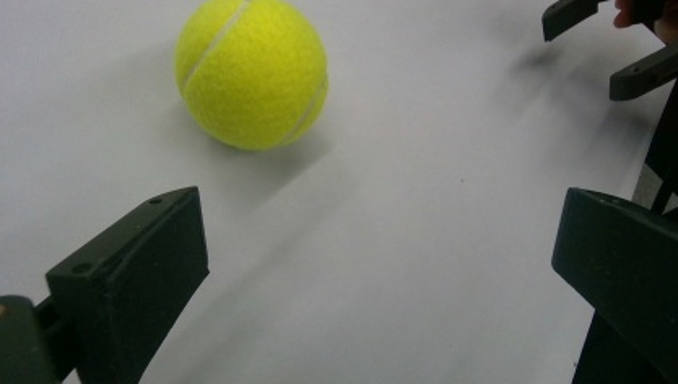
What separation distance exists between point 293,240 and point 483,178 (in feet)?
0.437

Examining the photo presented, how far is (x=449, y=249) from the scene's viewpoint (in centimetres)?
19.9

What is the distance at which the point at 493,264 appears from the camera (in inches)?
8.05

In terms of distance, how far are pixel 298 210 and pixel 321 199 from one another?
0.046ft

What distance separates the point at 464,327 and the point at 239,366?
0.371 feet

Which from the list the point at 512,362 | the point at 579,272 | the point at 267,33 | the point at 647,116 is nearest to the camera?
the point at 579,272

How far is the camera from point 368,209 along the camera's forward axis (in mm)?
192

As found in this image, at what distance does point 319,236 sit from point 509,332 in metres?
0.117

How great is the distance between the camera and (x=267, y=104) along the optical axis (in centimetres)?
13.7

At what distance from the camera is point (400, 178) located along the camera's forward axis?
207mm

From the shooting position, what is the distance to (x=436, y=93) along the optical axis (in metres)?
0.245

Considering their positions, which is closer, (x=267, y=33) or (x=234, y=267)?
(x=267, y=33)

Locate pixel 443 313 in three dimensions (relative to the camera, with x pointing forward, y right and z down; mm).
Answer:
(183, 54, 63)

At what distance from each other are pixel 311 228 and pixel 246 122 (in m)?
0.063

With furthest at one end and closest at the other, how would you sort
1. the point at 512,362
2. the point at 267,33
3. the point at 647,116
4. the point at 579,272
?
the point at 647,116 > the point at 512,362 > the point at 267,33 > the point at 579,272

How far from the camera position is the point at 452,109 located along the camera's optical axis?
24.4cm

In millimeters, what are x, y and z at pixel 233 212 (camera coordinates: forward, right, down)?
(168, -50, 10)

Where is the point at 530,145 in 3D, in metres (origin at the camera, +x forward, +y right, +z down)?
(0.256, 0.140, -0.034)

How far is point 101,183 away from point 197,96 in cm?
6.1

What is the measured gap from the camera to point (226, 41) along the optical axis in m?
0.129

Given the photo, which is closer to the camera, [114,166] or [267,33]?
[267,33]

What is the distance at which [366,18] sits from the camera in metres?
0.252

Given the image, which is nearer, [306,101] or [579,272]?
[579,272]
